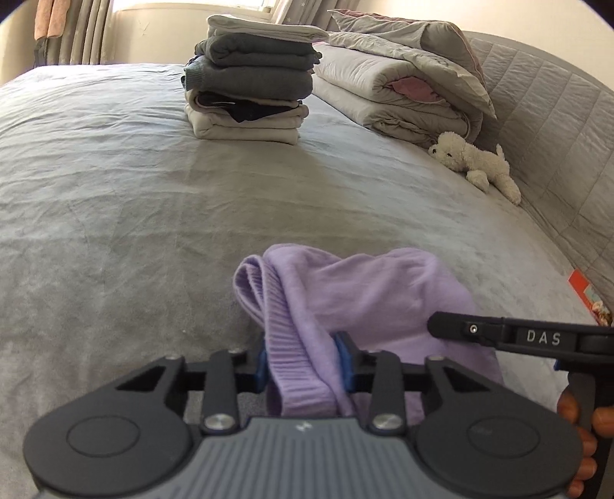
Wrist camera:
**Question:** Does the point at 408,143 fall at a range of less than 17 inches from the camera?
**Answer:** No

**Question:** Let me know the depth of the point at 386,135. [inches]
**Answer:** 29.4 inches

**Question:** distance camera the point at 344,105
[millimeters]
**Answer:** 798 millimeters

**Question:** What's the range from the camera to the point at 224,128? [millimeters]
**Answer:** 385 millimeters

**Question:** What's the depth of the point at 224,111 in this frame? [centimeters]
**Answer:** 36.4 centimeters

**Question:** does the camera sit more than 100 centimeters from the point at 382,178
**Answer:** No

